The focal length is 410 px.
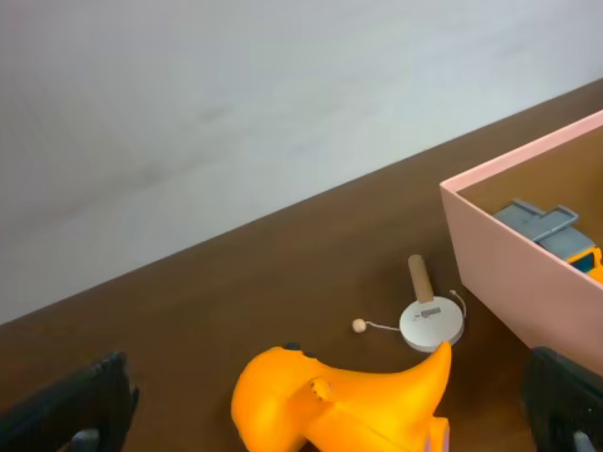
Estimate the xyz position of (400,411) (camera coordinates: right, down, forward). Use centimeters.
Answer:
(5.3, 9.9, 21.3)

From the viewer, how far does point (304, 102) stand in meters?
0.577

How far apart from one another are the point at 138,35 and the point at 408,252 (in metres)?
0.424

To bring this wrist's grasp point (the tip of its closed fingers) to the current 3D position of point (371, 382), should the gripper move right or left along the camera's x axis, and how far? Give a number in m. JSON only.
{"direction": "right", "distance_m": 0.034}

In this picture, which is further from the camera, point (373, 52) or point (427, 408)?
point (373, 52)

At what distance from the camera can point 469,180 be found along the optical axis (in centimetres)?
30.6

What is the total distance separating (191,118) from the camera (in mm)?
570

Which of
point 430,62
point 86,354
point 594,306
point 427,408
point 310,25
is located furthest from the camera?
point 430,62

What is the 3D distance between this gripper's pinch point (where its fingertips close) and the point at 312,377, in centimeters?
16.4

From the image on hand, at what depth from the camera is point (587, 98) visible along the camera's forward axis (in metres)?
0.566

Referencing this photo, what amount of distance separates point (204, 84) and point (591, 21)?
57.3 cm

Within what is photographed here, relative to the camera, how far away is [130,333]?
500 millimetres

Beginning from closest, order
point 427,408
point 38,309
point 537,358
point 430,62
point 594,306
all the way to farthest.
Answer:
point 537,358 → point 594,306 → point 427,408 → point 430,62 → point 38,309

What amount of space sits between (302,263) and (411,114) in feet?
0.954

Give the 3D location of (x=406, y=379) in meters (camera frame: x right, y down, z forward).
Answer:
(0.059, 0.087, 0.225)

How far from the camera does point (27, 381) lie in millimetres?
497

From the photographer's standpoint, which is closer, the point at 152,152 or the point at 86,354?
the point at 86,354

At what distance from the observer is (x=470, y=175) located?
12.03 inches

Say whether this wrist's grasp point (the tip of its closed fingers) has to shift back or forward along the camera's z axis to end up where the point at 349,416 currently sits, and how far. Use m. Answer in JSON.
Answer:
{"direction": "forward", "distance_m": 0.121}

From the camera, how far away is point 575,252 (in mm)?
248

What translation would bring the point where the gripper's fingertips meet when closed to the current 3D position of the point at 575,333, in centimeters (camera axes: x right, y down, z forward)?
(14.4, 2.5, 11.6)

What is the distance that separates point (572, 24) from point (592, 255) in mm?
497

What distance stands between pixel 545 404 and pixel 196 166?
56.7cm

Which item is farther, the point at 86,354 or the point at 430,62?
the point at 430,62

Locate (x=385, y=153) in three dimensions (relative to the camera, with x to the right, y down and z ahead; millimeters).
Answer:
(129, -111, 622)

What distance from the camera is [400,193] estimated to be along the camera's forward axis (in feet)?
1.765
